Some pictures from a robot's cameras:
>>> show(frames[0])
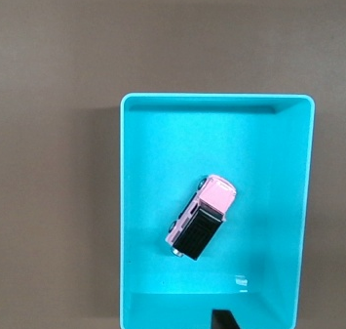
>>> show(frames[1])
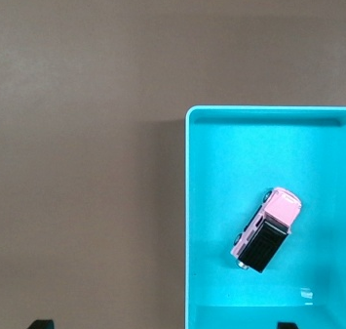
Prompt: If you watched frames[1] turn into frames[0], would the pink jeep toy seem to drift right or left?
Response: left

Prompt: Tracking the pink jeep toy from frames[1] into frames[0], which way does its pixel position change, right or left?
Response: left

